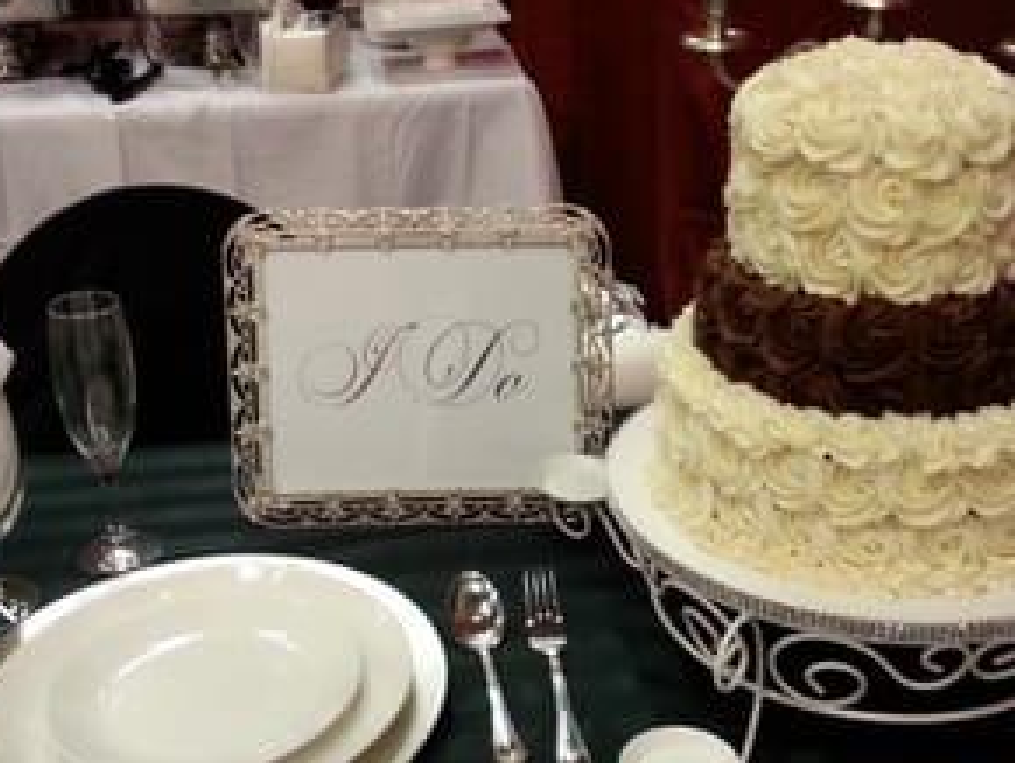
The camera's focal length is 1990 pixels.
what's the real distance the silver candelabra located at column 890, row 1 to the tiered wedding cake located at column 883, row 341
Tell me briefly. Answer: Looks like 0.26 m.
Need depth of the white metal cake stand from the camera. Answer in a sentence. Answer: The depth is 1.20 m.
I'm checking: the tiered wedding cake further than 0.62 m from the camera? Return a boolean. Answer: true
